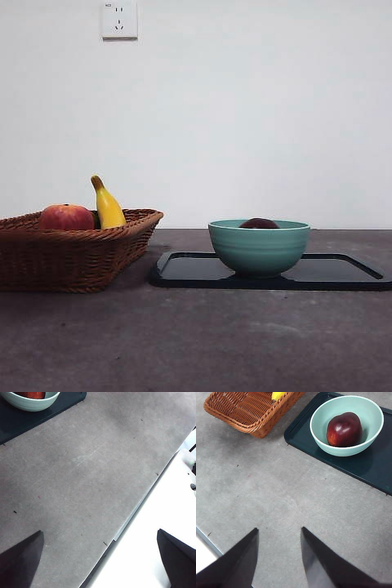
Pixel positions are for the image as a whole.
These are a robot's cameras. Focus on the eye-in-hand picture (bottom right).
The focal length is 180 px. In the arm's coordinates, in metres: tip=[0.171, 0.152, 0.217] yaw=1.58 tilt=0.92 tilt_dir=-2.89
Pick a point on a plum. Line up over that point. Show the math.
Plum: pixel (344, 429)
Going straight down, the gripper lands at: (316, 567)
Offset right in the image ≈ 0.075 m
Offset up in the image ≈ 0.206 m
Image right, in the arm's axes = (cos(yaw), sin(yaw)) = (cos(1.58), sin(1.58)) = (-0.009, 1.000)
Image up, in the arm's axes = (-sin(yaw), cos(yaw)) = (-1.000, -0.009)
Move = offset right × image right + offset up × image up = 0.075 × (-0.009, 1.000) + 0.206 × (-1.000, -0.009) = (-0.207, 0.073) m
New position = tip + move = (0.171, 0.152) + (-0.207, 0.073) = (-0.036, 0.225) m
Distance to move = √((-0.207)² + 0.073²) = 0.219 m
Lined up before the move (within 0.02 m)? 0.219 ≥ 0.02, so no
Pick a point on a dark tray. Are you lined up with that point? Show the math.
Dark tray: pixel (386, 475)
Going straight down, the gripper lands at: (316, 567)
Offset right in the image ≈ 0.131 m
Offset up in the image ≈ 0.141 m
Image right, in the arm's axes = (cos(yaw), sin(yaw)) = (cos(1.58), sin(1.58)) = (-0.009, 1.000)
Image up, in the arm's axes = (-sin(yaw), cos(yaw)) = (-1.000, -0.009)
Move = offset right × image right + offset up × image up = 0.131 × (-0.009, 1.000) + 0.141 × (-1.000, -0.009) = (-0.142, 0.130) m
New position = tip + move = (0.171, 0.152) + (-0.142, 0.130) = (0.029, 0.282) m
Distance to move = √((-0.142)² + 0.130²) = 0.193 m
Lined up (within 0.02 m)? 0.193 ≥ 0.02, so no
